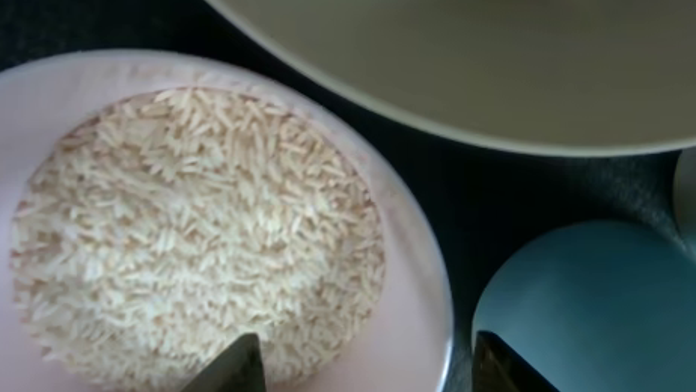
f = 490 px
From the look of it, point (64,50) is 13.0 centimeters from the camera.
From the look of it, point (651,17) is 11.8 centimeters from the camera.
From the look of it, point (280,291) is 13.1 centimeters from the camera.
From the look of it, point (5,5) is 12.6 centimeters from the camera.
From the look of it, point (330,77) is 8.5 centimeters from the camera.
